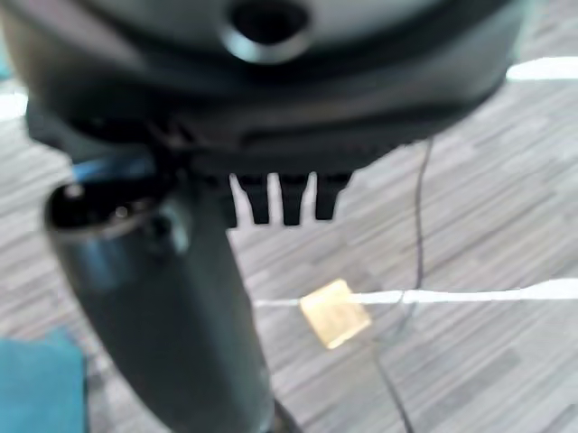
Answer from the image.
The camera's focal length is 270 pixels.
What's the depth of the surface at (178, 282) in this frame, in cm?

Approximately 7.7 centimeters.

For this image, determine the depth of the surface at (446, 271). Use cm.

That's 75.5 centimeters.

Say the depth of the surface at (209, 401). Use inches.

I'd say 3.9 inches.

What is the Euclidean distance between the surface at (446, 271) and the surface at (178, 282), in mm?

Somewhere around 832 millimeters.

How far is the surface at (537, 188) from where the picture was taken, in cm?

Estimated at 85.2 centimeters.

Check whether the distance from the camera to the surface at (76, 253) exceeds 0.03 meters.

yes

